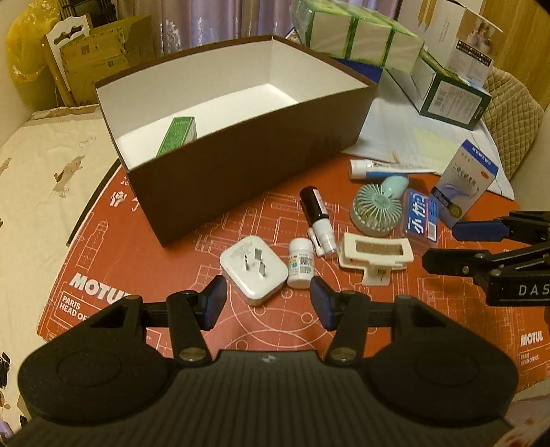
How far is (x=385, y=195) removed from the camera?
30.0cm

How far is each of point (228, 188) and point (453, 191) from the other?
302mm

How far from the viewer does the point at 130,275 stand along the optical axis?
0.25 meters

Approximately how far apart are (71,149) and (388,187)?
105.1cm

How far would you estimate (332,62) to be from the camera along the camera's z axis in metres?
0.35

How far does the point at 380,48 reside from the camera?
1.303ft

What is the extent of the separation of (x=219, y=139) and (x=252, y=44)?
1.038 ft

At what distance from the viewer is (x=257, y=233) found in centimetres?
29.4

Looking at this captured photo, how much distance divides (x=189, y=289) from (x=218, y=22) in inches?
65.20

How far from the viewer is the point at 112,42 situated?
2.399 ft

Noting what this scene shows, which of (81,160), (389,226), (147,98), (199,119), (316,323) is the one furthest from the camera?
(81,160)

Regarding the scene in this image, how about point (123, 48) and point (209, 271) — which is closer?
point (209, 271)

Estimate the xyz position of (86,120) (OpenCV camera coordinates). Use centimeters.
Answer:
(-80.3, -43.3, 85.9)

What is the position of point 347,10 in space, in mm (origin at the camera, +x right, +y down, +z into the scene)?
(163, -433, 385)

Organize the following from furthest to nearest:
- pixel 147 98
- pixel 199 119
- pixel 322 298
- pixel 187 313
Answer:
pixel 199 119 > pixel 147 98 > pixel 322 298 > pixel 187 313

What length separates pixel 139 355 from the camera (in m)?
0.05

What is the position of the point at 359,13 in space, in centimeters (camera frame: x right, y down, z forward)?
(18.7, -42.3, 38.0)

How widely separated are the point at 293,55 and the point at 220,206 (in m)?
0.33

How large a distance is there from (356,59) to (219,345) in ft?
1.77

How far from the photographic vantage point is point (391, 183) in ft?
1.06

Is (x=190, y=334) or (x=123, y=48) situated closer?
(x=190, y=334)

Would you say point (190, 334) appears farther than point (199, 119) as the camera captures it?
No

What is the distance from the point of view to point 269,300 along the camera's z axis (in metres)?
0.25
